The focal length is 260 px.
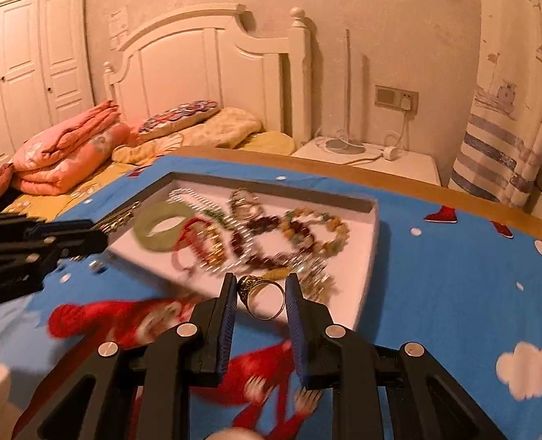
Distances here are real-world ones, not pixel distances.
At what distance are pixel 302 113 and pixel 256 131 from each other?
22.0cm

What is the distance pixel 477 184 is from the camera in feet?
1.79

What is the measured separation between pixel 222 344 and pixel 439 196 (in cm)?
38.8

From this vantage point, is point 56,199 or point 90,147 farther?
point 90,147

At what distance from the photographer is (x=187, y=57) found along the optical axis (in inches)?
43.44

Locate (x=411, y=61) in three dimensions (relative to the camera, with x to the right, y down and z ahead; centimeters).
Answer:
(53.3, -59.1, 72.8)

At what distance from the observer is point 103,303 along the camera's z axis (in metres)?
0.20

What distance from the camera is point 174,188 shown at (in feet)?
1.21

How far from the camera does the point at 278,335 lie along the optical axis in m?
0.18

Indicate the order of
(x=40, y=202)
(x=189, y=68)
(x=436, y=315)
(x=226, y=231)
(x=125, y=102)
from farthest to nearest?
1. (x=125, y=102)
2. (x=189, y=68)
3. (x=40, y=202)
4. (x=226, y=231)
5. (x=436, y=315)

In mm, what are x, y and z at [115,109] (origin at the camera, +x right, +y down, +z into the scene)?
(-797, -575, 1074)

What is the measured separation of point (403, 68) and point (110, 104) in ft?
4.50

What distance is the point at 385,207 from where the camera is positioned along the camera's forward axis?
30.8 centimetres

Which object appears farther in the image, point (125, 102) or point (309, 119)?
point (125, 102)

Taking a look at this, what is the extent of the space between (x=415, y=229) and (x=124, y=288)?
0.32 meters

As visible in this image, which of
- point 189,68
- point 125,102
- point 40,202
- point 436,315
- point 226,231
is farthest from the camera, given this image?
point 125,102

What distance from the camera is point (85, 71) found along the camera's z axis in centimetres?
154.8

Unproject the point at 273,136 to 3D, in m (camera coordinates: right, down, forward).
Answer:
(0.010, -0.347, 1.041)

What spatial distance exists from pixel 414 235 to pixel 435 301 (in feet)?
0.31

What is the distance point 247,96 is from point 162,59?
61.8 cm

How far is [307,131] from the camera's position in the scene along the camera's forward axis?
3.475 feet

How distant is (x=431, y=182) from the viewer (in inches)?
27.15

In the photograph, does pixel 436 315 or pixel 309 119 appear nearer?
pixel 436 315
